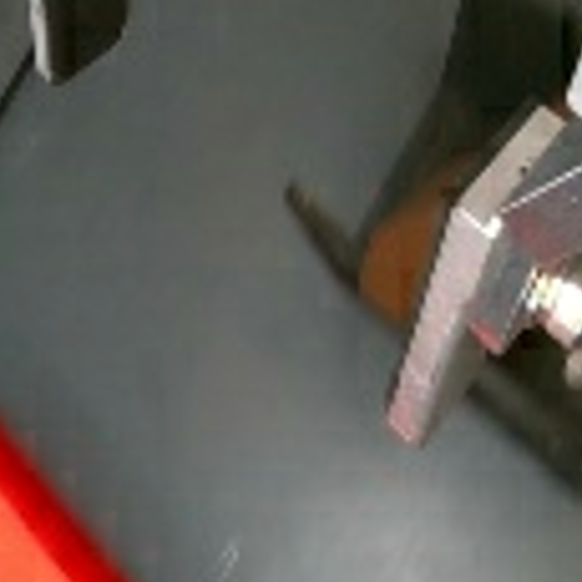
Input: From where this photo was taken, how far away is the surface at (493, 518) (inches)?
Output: 12.4 in or so.
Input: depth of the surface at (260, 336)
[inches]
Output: About 14.2 in.
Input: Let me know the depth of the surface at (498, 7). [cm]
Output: Maybe 32.5 cm.
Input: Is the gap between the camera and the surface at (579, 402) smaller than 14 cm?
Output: No.
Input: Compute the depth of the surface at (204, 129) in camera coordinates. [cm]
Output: That's 39.5 cm.
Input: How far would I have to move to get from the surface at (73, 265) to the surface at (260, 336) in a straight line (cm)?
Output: Looks like 11.0 cm.
